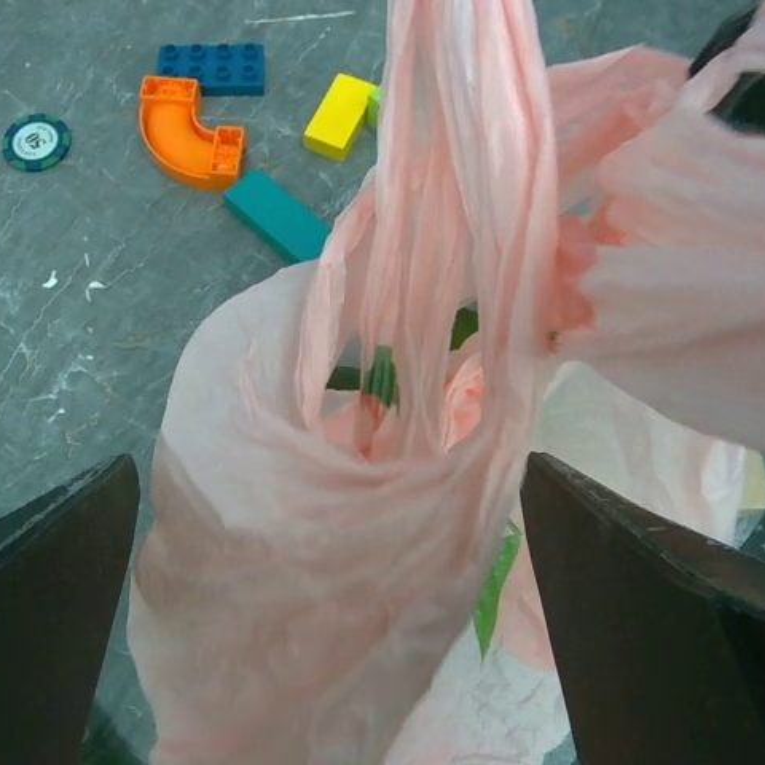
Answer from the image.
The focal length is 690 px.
From the camera's viewpoint, the farther of the poker chip at pixel (37, 139) and the bag at pixel (338, 630) is the poker chip.
To fit around the poker chip at pixel (37, 139), the fingers should spread 0.040 m.
Judging from the image, the blue brick at pixel (225, 64) is about 0.064 m long.
